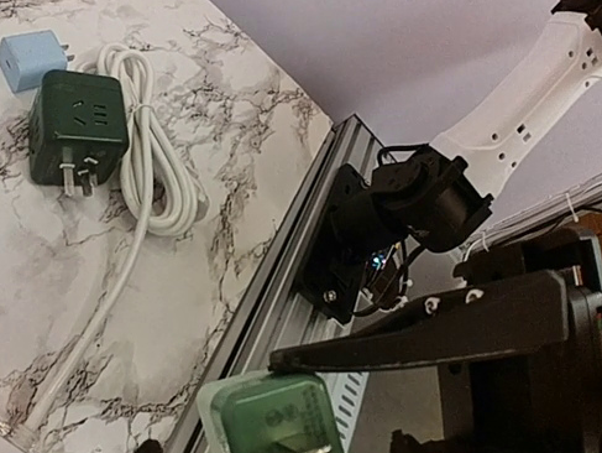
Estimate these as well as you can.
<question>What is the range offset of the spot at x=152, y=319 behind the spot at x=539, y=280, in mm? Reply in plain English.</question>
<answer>About 161 mm.</answer>
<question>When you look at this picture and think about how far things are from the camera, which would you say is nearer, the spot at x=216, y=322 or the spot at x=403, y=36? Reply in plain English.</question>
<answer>Closer: the spot at x=216, y=322</answer>
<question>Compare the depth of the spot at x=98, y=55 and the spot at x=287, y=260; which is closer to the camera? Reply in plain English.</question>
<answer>The spot at x=98, y=55 sits closer.</answer>
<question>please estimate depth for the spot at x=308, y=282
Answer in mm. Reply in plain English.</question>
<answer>Close to 366 mm.</answer>
